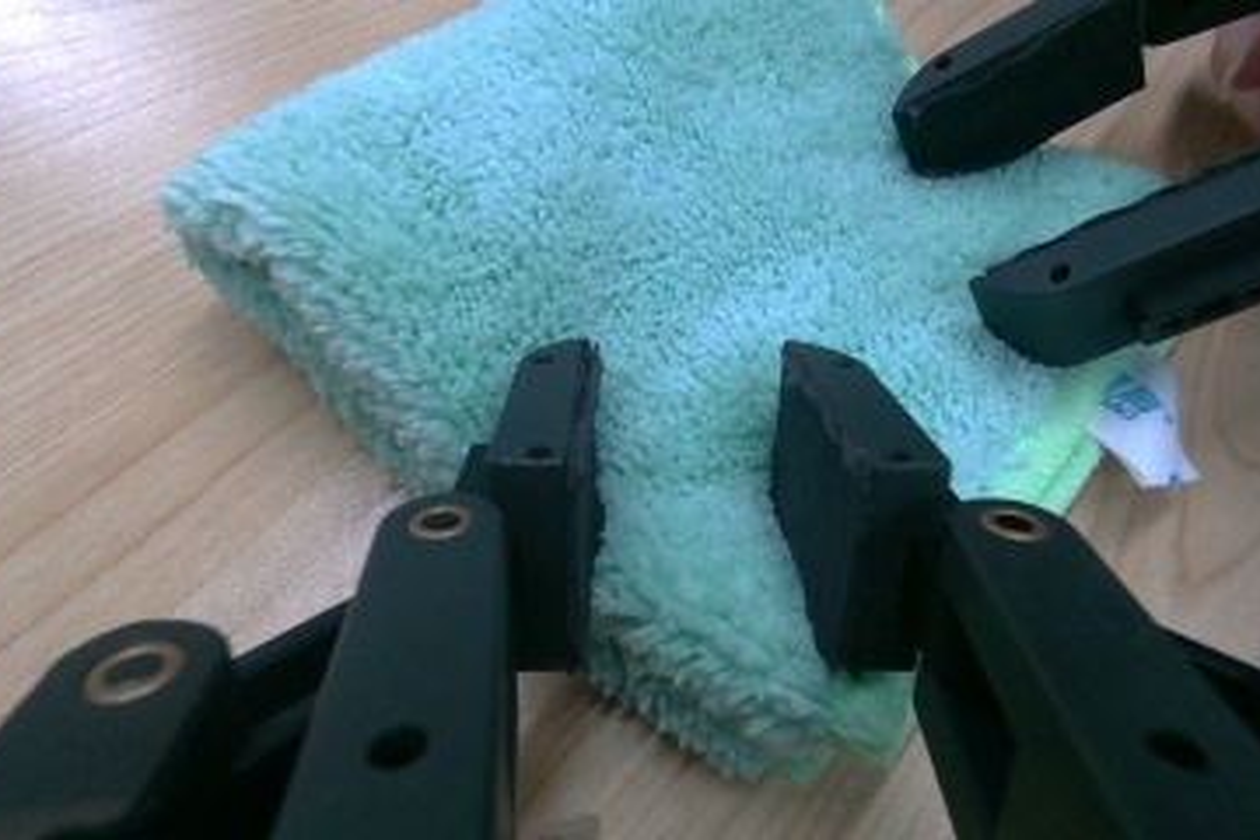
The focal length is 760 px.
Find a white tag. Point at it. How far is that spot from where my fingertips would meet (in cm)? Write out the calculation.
Where the fingertips would meet: at (706, 463), depth ≈ 11.2 cm
White tag: at (1146, 421), depth ≈ 11.9 cm
Forward = object depth - fingertip depth = 11.9 - 11.2 = 0.7 cm
Right of the fingertips ≈ 7.0 cm
Down from the fingertips ≈ -0.6 cm
Distance = √(forward² + right² + down²) = √(0.7² + 7.0² + (-0.6)²) = 7.1 cm
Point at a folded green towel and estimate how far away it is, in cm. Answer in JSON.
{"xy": [666, 225], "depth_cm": 10.8}
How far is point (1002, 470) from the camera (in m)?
0.102
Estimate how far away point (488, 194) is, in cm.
10.0
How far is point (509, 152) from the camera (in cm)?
10.3
